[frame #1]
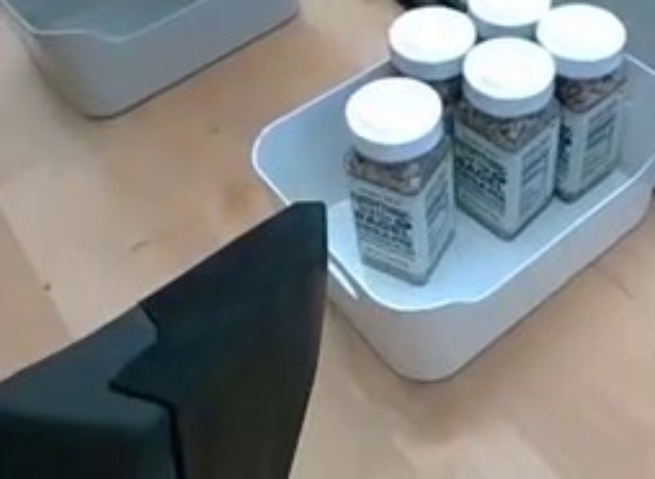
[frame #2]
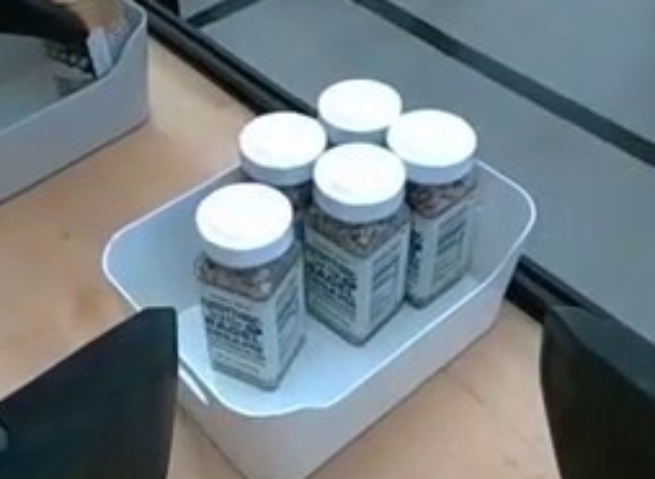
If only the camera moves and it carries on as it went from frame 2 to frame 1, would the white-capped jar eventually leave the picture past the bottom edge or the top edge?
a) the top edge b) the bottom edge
a
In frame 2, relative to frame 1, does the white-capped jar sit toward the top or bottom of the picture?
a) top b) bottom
b
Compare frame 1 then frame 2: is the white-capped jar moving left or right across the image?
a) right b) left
b
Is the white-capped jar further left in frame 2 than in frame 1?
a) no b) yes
b
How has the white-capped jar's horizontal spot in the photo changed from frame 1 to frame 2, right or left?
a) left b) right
a
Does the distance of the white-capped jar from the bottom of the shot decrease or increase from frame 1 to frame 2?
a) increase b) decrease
b
